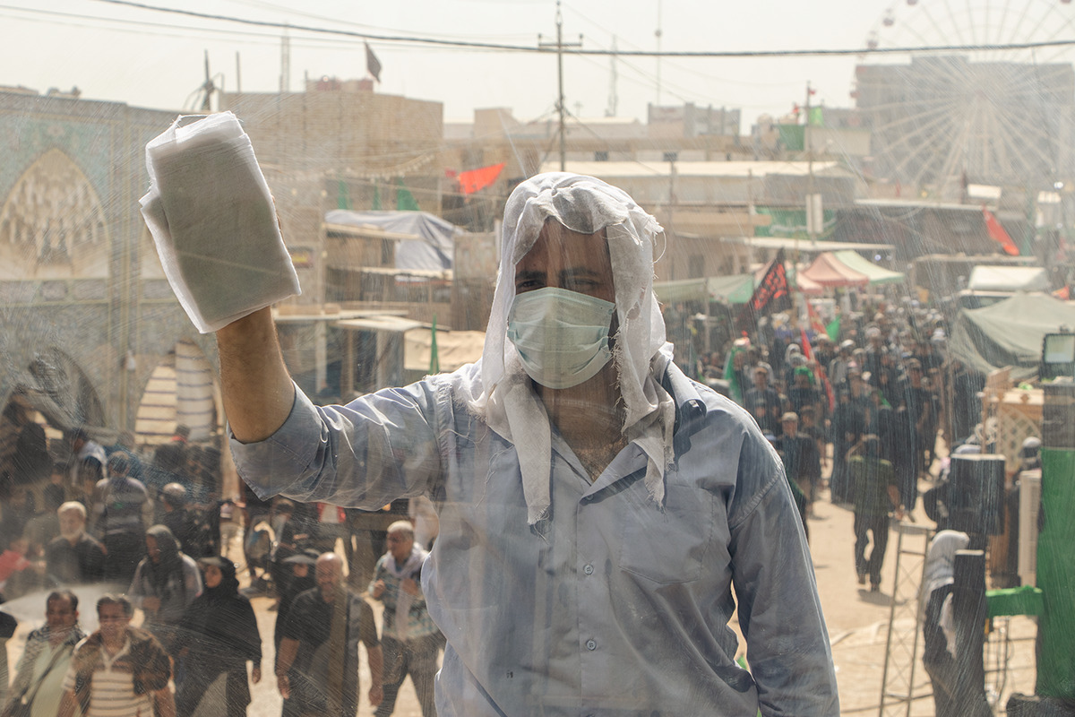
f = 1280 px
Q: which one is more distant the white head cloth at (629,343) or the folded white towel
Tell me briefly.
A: The white head cloth, I'd say.
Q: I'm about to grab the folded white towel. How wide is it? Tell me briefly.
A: It's about 0.5 ft across.
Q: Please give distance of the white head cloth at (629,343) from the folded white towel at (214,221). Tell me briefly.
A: About 2.1 ft, straight-line.
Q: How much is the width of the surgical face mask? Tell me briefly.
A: 0.5 ft wide.
